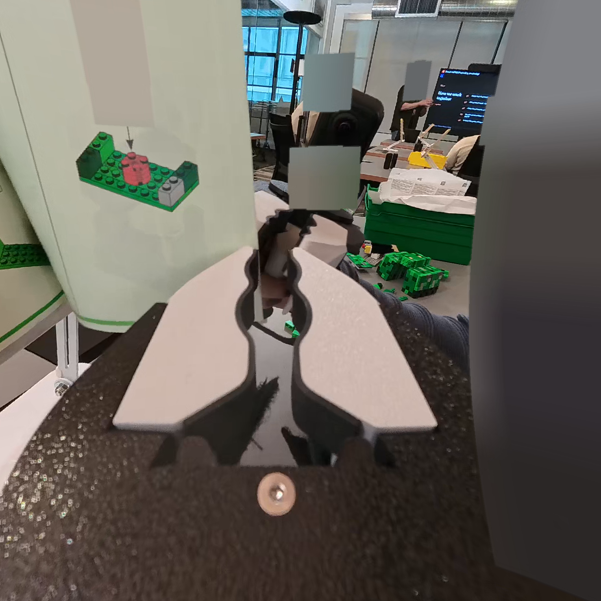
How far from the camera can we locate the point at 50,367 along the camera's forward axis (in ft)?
1.177

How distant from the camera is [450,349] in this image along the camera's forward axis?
36.9cm

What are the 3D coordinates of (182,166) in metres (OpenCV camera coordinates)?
(-0.050, -0.057, 0.124)

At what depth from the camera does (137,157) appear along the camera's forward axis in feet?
0.402

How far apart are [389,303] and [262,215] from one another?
269 mm

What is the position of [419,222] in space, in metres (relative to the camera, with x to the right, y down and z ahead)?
(0.284, -0.195, 0.787)

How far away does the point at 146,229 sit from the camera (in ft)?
0.445

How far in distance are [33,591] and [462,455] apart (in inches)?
2.69

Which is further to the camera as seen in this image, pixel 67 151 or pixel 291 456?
pixel 291 456

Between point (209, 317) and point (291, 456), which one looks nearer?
point (209, 317)

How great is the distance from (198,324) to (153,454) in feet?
0.114

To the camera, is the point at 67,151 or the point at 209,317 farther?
the point at 67,151

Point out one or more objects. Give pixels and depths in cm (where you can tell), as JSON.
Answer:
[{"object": "green bin", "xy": [418, 227], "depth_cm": 79.4}, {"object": "booklet page", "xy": [140, 80]}, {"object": "green brick model", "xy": [412, 270], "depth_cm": 63.7}]

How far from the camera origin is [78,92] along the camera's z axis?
112 mm

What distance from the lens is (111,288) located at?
148 millimetres

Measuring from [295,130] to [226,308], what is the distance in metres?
2.586

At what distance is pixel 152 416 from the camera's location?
6.4 cm

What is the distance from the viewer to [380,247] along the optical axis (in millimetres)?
842
